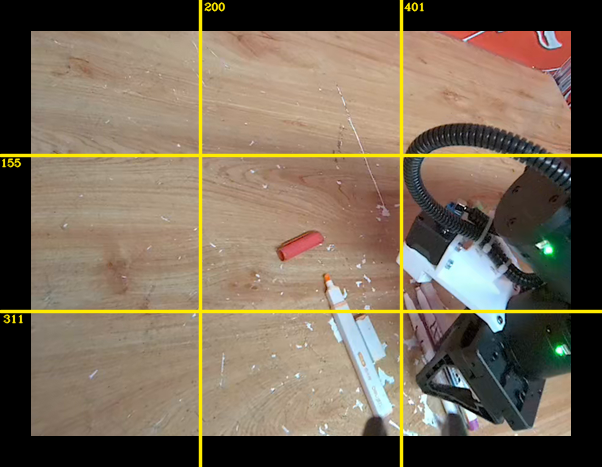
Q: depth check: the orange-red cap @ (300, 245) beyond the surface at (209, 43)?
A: no
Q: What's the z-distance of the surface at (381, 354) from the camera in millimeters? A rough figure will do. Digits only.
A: 354
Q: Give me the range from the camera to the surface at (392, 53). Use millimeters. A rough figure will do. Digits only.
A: 589
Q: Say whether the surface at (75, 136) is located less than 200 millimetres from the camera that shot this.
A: no
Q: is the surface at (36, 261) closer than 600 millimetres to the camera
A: yes
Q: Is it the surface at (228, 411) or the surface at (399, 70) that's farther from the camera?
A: surface at (399, 70)
